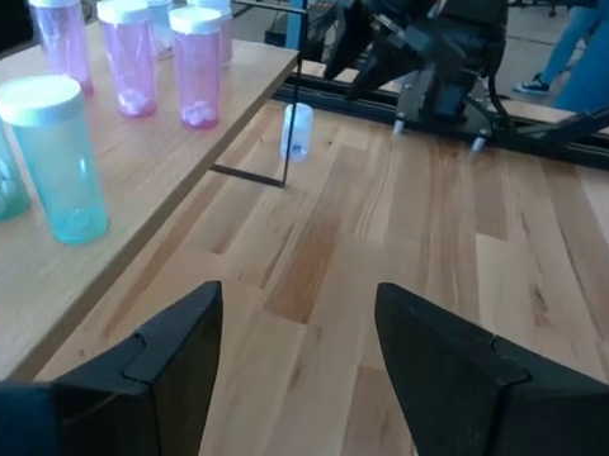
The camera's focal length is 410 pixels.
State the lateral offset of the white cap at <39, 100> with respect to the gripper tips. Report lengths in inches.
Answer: Approximately 3.3 inches to the left.
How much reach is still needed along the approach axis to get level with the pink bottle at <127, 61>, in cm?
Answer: About 15.1 centimetres along the axis.
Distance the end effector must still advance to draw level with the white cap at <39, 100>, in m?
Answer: That'd be 0.041 metres.
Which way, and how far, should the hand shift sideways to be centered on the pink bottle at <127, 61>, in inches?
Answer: Approximately 3.5 inches to the left.
